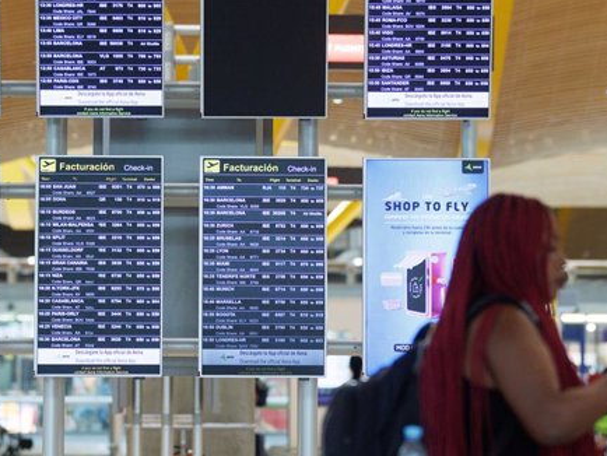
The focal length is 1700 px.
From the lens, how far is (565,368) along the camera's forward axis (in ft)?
12.0

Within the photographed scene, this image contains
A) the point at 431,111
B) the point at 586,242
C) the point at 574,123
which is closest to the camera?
the point at 431,111

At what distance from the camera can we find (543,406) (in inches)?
135

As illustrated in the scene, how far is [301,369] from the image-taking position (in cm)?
664

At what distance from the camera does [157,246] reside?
21.9ft

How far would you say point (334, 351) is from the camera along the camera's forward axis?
6.92 meters

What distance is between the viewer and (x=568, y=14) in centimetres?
2419

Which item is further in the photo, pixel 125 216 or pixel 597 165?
pixel 597 165

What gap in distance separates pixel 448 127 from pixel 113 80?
23.2m

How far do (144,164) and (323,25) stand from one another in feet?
2.91

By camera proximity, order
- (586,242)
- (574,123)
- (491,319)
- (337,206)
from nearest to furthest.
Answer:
1. (491,319)
2. (574,123)
3. (337,206)
4. (586,242)

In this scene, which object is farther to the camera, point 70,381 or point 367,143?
point 70,381

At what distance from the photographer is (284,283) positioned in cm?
672

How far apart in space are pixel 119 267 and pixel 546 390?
3.46 metres

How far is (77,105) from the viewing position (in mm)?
6619

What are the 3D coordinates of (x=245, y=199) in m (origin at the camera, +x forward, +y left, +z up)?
(6.74, 0.23, 0.11)

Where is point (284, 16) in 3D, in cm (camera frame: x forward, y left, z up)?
(665, 7, 83)

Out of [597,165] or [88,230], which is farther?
[597,165]

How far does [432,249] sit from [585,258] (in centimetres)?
4233

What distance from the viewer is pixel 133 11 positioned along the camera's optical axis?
6721mm

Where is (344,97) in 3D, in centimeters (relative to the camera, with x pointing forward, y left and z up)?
(699, -17, 54)

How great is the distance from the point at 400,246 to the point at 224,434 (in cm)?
680

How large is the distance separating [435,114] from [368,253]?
61 centimetres
